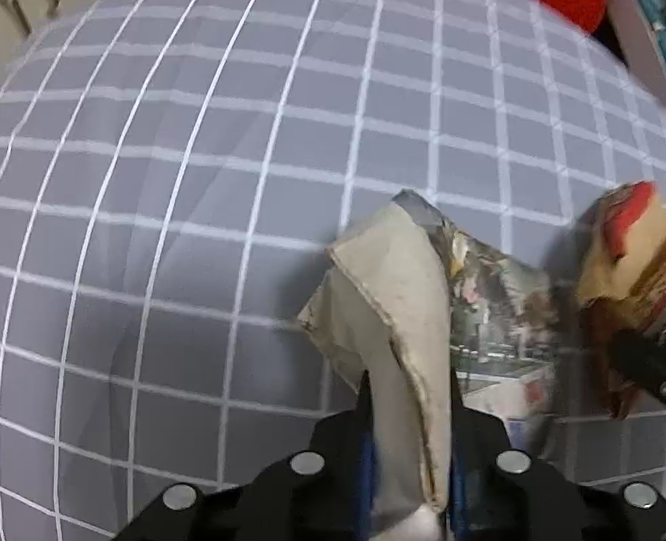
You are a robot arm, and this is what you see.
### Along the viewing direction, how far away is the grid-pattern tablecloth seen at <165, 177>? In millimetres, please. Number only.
174

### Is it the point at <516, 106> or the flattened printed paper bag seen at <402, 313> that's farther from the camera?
point at <516, 106>

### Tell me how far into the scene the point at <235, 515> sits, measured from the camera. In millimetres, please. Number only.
67

